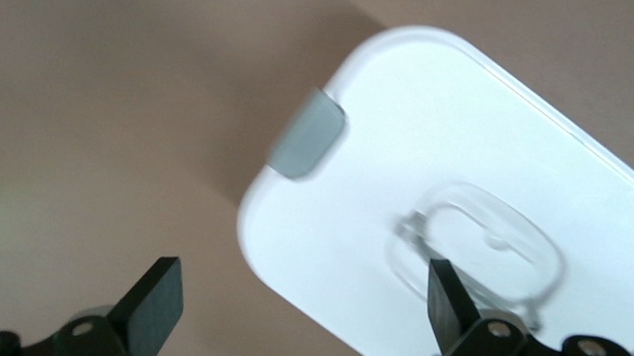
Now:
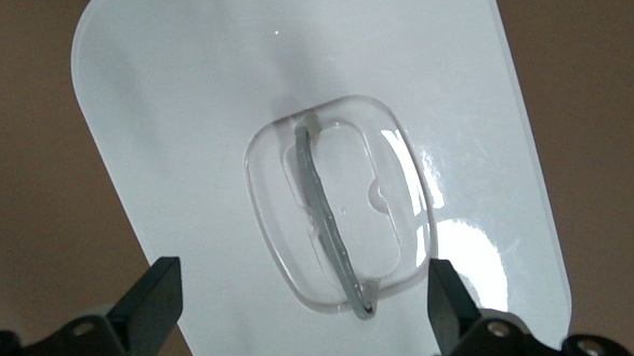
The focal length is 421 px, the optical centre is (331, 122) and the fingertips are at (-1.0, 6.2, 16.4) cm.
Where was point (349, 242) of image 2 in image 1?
[494, 283]
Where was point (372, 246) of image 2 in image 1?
[513, 276]
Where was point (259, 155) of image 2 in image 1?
[397, 256]
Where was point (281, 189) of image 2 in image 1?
[424, 271]
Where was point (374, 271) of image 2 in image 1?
[525, 291]
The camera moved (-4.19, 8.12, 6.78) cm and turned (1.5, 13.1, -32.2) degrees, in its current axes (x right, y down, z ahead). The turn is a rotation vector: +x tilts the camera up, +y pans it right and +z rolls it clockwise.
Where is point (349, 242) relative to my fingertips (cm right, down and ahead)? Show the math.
Match in image 1: (494, 283)
Lens distortion: small
Corrected for the turn = (494, 283) rotated by (-1.5, -13.1, 32.2) degrees = (288, 325)
Disparity in y = 325 - 242 = 83 px
Pixels from centre = 325 - 122 = 203 px
Depth = (focal length · move down - pixels from centre · move ahead) / disparity = (421 · 8.12 - 203 · 6.78) / 83 = (3418.52 - 1376.34) / 83 = 2042.18 / 83 = 24.6 cm
Right of the camera = (x - centre x) · depth / focal length = (349 - 331) · 24.6 / 421 = 1.1 cm
Down from the camera = (y - centre y) · depth / focal length = (242 - 122) · 24.6 / 421 = 7.0 cm
From the fingertips = (right, down, depth) - fingertips = (1.1, 7.0, 24.6) - (-1.0, 6.2, 16.4) = (2.1, 0.8, 8.2) cm
Is that point where the fingertips would close? no
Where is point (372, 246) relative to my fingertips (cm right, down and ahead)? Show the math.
Match in image 1: (513, 276)
Lens distortion: small
Corrected for the turn = (513, 276) rotated by (-1.5, -13.1, 32.2) degrees = (307, 327)
Disparity in y = 327 - 246 = 81 px
Pixels from centre = 327 - 122 = 205 px
Depth = (focal length · move down - pixels from centre · move ahead) / disparity = (421 · 8.12 - 205 · 6.78) / 81 = (3418.52 - 1389.9) / 81 = 2028.62 / 81 = 25.0 cm
Right of the camera = (x - centre x) · depth / focal length = (372 - 331) · 25.0 / 421 = 2.4 cm
Down from the camera = (y - centre y) · depth / focal length = (246 - 122) · 25.0 / 421 = 7.4 cm
From the fingertips = (right, down, depth) - fingertips = (2.4, 7.4, 25.0) - (-1.0, 6.2, 16.4) = (3.4, 1.2, 8.6) cm
Is that point where the fingertips would close? no
